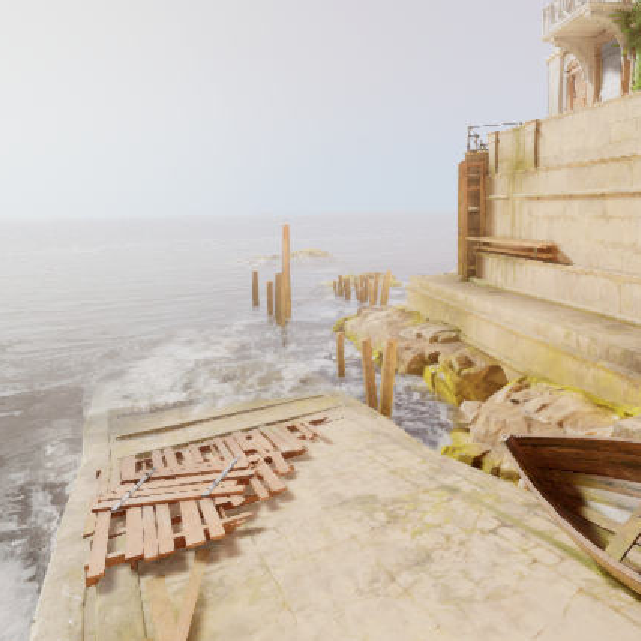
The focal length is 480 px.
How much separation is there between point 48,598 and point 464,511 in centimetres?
602

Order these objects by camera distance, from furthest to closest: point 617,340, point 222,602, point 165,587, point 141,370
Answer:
point 141,370 → point 617,340 → point 165,587 → point 222,602

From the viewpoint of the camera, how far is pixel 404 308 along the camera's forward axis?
2115 cm

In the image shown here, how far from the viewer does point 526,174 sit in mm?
14873

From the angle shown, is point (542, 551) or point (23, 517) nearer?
point (542, 551)

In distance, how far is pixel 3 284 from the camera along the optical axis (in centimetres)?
5292

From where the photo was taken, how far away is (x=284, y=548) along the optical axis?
283 inches

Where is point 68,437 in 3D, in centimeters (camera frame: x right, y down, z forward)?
(-759, 347, 1633)

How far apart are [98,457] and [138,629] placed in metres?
7.36

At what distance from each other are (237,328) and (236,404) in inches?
564

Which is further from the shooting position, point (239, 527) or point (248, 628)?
point (239, 527)

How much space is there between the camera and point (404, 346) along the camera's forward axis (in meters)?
16.5

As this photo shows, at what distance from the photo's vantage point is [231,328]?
96.5 feet

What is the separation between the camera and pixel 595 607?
4877mm

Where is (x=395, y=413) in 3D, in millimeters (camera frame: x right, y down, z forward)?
(2542, 2981, 15893)

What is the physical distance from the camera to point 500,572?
571 cm

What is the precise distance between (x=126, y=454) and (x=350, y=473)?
6137 mm

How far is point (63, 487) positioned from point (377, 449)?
7536 millimetres

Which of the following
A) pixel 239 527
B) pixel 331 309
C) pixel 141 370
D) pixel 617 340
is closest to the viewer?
pixel 239 527

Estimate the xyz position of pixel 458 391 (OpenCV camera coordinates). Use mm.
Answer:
(4100, 2023, 13913)

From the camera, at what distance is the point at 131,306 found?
1478 inches

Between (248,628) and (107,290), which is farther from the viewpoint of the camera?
(107,290)

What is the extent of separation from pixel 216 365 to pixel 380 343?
21.7 ft
